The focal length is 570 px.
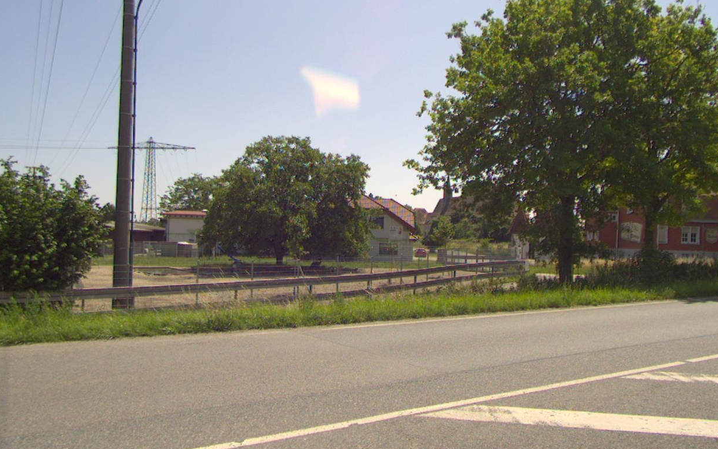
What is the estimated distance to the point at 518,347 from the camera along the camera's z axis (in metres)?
8.63

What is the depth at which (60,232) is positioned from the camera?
1644 centimetres

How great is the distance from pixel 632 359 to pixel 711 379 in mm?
1077

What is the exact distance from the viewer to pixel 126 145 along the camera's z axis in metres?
18.0

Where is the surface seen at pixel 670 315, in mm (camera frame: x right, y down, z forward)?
(6635, 1868, 12904)

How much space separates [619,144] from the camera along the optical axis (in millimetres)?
21230

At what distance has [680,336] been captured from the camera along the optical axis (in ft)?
32.2

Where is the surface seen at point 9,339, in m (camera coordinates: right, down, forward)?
(-4.68, 1.48, 7.29)

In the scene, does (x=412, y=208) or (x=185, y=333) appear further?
(x=412, y=208)

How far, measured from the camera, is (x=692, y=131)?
847 inches

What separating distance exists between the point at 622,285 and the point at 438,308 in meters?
9.37

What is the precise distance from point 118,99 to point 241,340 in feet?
40.8

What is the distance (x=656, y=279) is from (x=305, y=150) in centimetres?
3211

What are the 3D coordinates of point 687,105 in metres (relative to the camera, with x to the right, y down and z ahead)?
(12.65, -4.41, 23.54)

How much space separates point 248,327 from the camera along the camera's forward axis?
941cm

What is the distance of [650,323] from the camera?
1153 centimetres

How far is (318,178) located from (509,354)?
132ft

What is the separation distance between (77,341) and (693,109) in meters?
22.5

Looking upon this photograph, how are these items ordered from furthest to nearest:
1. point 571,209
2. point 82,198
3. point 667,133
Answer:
point 571,209 > point 667,133 > point 82,198

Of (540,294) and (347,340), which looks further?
(540,294)

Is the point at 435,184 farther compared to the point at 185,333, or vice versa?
the point at 435,184

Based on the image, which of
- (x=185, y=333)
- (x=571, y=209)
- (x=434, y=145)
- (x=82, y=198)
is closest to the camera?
(x=185, y=333)

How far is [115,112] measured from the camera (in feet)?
59.5
